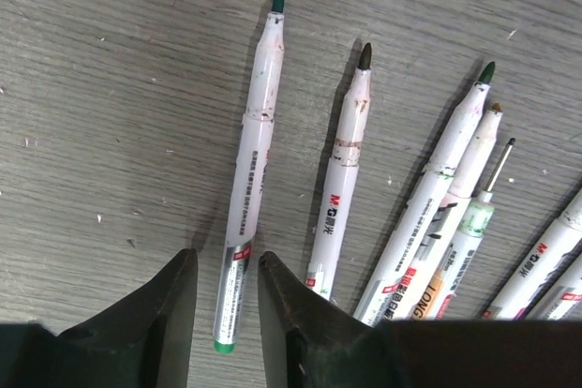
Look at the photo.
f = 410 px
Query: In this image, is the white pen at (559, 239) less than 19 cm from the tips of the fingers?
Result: yes
